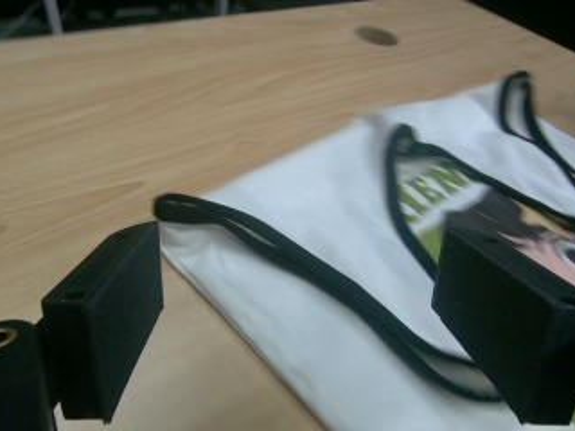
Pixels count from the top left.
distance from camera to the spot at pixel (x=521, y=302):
0.074 meters
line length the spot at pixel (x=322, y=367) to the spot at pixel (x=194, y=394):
0.053 meters
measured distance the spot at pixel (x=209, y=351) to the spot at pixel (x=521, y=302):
0.124 meters
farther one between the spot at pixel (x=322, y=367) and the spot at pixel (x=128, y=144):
The spot at pixel (x=128, y=144)
